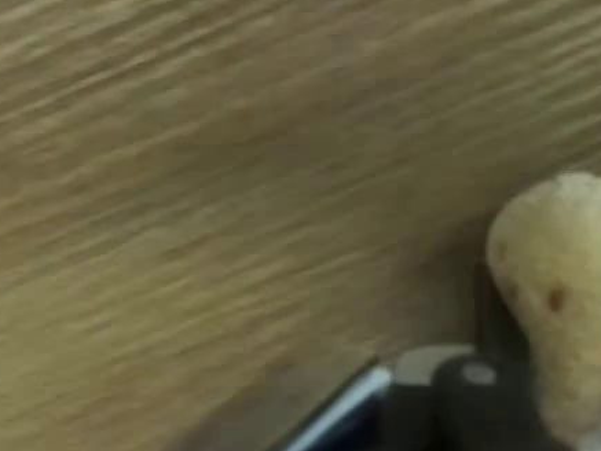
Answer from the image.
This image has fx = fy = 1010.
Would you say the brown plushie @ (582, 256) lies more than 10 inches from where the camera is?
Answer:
nope
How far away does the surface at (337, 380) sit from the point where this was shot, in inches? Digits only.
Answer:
4.9
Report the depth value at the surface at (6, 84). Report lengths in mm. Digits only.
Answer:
167
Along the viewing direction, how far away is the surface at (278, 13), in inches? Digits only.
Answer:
6.5
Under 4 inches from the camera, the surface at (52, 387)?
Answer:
nope
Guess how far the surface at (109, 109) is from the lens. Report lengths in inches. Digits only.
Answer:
6.6
